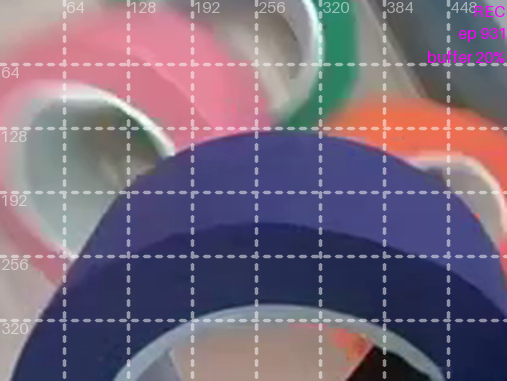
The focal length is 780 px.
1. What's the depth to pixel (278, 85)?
19.0 cm
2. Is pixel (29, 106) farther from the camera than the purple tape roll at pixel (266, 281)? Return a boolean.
true
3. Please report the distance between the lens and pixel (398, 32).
21.2 cm
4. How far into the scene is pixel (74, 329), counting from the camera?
8.8 cm
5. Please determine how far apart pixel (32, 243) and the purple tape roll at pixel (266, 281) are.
10.4 cm
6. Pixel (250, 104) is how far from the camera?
16.9 cm
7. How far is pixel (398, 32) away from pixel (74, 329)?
14.9 cm
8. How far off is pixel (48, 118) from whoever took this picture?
16.9 cm
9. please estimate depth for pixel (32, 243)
17.5 cm
